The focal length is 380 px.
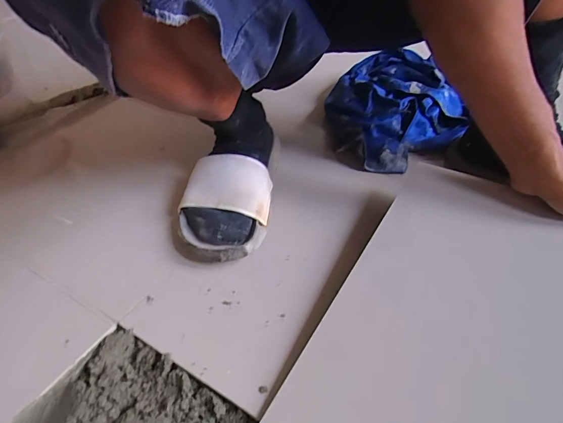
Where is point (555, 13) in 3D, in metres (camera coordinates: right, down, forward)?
(0.279, -0.201, 0.384)

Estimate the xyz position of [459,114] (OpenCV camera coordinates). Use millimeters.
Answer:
(297, -162, 630)

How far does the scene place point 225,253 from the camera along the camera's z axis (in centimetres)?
40.9

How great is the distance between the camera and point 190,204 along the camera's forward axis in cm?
46.2

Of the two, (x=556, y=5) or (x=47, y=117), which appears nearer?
(x=556, y=5)

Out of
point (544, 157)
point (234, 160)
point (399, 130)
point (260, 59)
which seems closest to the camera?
point (260, 59)

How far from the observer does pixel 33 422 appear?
0.325 metres

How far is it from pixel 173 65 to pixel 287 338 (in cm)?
25.6

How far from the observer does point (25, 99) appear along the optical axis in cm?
80.2

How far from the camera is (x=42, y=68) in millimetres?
808

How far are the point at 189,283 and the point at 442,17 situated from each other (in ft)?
1.195

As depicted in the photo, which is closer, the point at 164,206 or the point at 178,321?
the point at 178,321

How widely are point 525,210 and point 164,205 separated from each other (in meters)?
0.432

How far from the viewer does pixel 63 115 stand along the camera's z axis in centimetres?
71.3

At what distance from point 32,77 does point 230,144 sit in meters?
0.600

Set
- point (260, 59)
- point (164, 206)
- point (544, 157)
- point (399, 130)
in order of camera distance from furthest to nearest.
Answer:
1. point (399, 130)
2. point (164, 206)
3. point (544, 157)
4. point (260, 59)

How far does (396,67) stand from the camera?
0.669 m

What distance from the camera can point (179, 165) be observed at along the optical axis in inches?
22.85

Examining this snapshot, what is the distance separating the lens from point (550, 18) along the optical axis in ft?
1.272

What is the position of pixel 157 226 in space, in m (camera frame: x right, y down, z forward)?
(-0.158, 0.020, 0.482)

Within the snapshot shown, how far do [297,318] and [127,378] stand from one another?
0.543 ft

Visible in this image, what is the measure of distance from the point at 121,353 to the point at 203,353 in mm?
81

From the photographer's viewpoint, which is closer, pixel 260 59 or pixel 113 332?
pixel 260 59
